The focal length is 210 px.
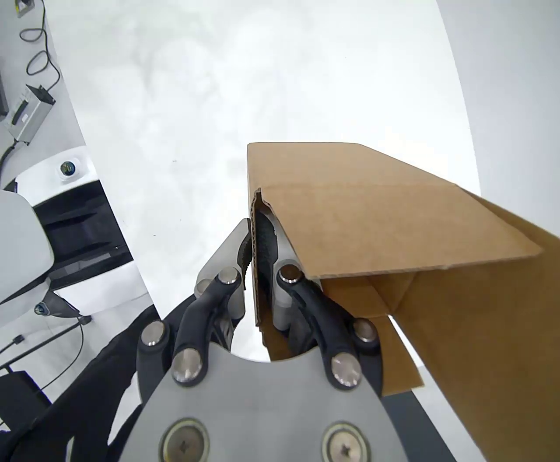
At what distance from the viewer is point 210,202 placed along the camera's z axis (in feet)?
1.139

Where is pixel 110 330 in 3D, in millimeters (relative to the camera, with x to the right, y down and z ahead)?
(-881, 593, 1134)

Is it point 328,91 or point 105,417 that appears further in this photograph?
point 105,417

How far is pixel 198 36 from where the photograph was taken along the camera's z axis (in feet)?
0.993

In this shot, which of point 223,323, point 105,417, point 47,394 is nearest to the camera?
point 223,323

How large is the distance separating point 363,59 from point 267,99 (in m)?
0.160

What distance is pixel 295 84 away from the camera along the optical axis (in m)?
0.315

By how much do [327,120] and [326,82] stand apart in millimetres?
57

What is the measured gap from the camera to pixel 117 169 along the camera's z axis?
33.9 centimetres

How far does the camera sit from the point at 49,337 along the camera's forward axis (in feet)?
3.619

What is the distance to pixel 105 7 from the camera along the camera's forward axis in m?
0.291

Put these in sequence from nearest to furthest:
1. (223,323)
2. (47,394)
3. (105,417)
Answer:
(223,323) < (105,417) < (47,394)

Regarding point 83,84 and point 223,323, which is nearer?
point 223,323

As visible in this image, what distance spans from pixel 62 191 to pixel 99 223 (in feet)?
0.486

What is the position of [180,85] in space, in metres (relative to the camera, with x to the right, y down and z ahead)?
(-0.136, -0.212, 0.316)

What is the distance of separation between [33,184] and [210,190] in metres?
0.767

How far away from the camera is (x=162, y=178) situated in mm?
341

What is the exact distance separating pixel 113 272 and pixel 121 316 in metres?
0.573

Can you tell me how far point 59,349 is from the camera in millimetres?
1160

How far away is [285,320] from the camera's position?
0.090 metres

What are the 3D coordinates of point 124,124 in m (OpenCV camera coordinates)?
(-0.230, -0.156, 0.326)

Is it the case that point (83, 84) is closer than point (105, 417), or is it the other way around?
point (83, 84)

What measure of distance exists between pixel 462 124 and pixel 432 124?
0.173ft
